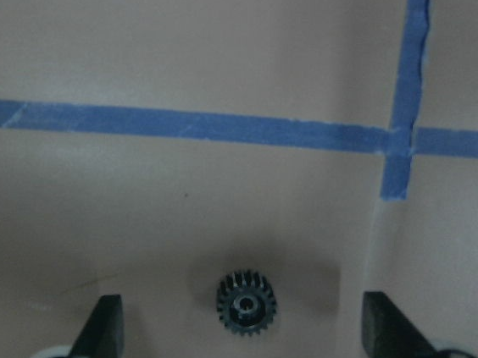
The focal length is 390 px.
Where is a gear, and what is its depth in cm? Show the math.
Position in the image: (245, 296)
Opposite edges: (236, 272), (254, 332)
Apparent size = sqrt((254 - 236)^2 + (332 - 272)^2) = 63 px
Physical size ≈ 2.2 cm
Distance = focal length * physical size / apparent size = 390 * 2.2 / 63 = 13.6 cm
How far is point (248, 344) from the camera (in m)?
0.155
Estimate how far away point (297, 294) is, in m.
0.152
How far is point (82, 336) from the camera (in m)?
0.116
